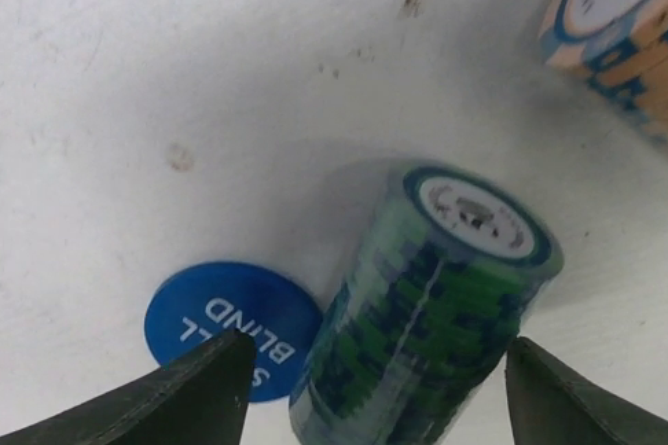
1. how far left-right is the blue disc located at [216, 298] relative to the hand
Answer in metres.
left: 0.04 m
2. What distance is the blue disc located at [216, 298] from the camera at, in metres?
approx. 0.15 m
